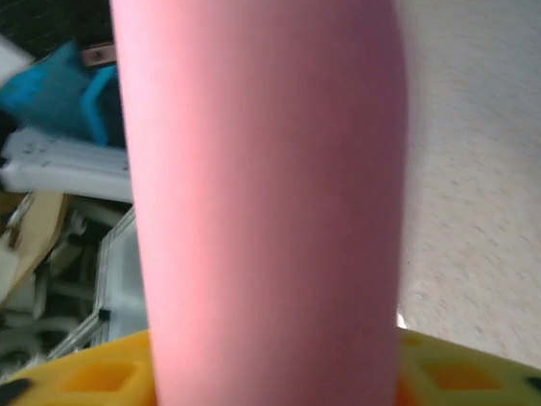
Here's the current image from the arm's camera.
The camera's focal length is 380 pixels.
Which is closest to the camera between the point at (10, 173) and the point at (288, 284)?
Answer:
The point at (288, 284)
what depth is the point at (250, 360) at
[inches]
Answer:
2 inches
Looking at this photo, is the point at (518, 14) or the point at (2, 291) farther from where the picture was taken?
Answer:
The point at (2, 291)
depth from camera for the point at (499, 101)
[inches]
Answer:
15 inches
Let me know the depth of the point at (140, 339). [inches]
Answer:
3 inches
